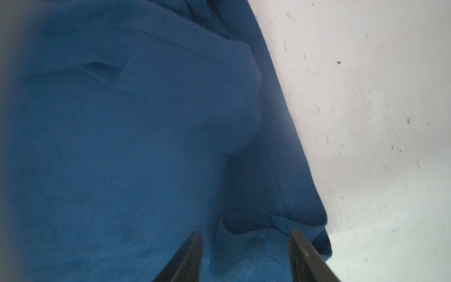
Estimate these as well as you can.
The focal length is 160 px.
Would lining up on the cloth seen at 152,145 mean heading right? nope
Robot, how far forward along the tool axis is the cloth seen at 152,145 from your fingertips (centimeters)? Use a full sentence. Moving straight along its axis, the tool tip reaches the level of the cloth seen at 152,145 after 3.4 centimeters.
